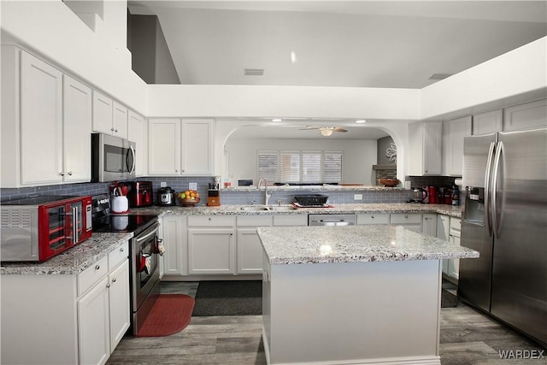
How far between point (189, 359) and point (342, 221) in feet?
7.43

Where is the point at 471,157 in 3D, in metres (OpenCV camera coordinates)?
(1.89, -0.24, 2.80)

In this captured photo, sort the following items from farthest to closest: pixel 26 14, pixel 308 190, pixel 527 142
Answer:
pixel 308 190 → pixel 527 142 → pixel 26 14

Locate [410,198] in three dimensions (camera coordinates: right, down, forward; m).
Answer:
(2.04, 0.24, 4.36)

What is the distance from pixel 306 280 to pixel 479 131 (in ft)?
9.46

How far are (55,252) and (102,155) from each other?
0.95m

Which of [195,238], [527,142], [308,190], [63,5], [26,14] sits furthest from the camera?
[308,190]

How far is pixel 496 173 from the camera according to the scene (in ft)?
8.19

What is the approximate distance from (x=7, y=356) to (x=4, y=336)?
11 centimetres

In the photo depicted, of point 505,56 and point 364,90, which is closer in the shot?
point 505,56

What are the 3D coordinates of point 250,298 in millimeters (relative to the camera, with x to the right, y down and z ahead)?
(-239, 1227, 3096)

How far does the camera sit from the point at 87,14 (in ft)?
7.71

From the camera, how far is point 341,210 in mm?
3641

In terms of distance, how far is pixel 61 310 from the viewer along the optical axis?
5.14 feet

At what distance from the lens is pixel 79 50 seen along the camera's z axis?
2043 mm

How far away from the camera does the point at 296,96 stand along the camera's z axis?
374cm

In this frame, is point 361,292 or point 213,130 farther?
point 213,130

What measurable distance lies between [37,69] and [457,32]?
4.10 m

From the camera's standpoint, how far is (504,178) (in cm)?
245

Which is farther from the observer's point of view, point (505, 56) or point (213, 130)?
point (213, 130)

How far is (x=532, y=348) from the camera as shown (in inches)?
88.4

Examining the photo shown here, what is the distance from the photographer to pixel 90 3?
2418 millimetres

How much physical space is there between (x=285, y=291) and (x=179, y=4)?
2862mm
